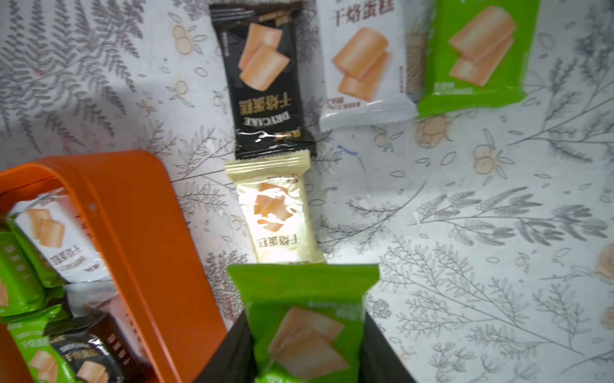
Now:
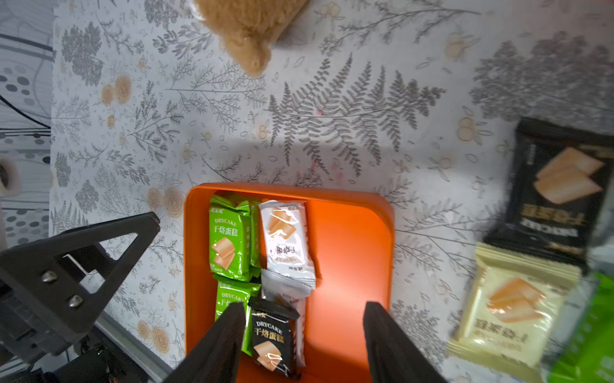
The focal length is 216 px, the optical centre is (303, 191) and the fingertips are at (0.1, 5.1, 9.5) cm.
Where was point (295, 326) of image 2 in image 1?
[115, 328]
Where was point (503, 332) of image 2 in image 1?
[280, 241]
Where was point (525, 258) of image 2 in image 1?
[266, 160]
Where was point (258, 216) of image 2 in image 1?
[18, 228]
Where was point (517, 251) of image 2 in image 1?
[260, 156]
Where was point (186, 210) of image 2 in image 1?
out of view
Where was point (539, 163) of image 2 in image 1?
[235, 51]
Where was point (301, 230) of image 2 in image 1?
[73, 223]
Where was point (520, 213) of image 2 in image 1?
[240, 113]
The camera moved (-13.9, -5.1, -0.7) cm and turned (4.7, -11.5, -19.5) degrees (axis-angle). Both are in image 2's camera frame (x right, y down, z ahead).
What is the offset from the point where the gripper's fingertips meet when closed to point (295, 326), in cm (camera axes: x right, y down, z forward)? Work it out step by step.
In image 1: (115, 328)
Lens distortion: small
Corrected for the turn = (115, 328) rotated by (-4.7, 11.5, 19.5) degrees = (143, 273)
Shift in x = 143 - 295 = -152 px
Pixels from centre = 143 - 303 = -160 px
Depth = (focal length × move right - pixels from centre × move ahead) / shift = (216 × (-13.9) - (-160) × (-0.7)) / (-152) = (-3002.4 - 112) / (-152) = -3114.4 / (-152) = 20.5 cm
Right of the camera ≈ -0.8 cm
Down from the camera ≈ 12.0 cm
From the fingertips = (right, down, depth) - fingertips = (-0.8, 12.0, 20.5) - (0.1, 5.1, 9.5) = (-0.9, 6.9, 11.0) cm
Is that point where the fingertips would close? no
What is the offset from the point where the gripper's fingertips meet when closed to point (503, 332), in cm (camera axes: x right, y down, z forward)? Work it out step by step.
In image 1: (280, 241)
Lens distortion: small
Corrected for the turn = (280, 241) rotated by (-4.7, 11.5, 19.5) degrees = (304, 256)
Shift in x = 304 - 503 = -199 px
Pixels from centre = 304 - 303 = 1 px
Depth = (focal length × move right - pixels from centre × move ahead) / shift = (216 × (-13.9) - 1 × (-0.7)) / (-199) = (-3002.4 - (-0.7)) / (-199) = -3001.7 / (-199) = 15.1 cm
Right of the camera ≈ 14.0 cm
Down from the camera ≈ 9.3 cm
From the fingertips = (right, down, depth) - fingertips = (14.0, 9.3, 15.1) - (0.1, 5.1, 9.5) = (13.9, 4.2, 5.6) cm
Is that point where the fingertips would close? no
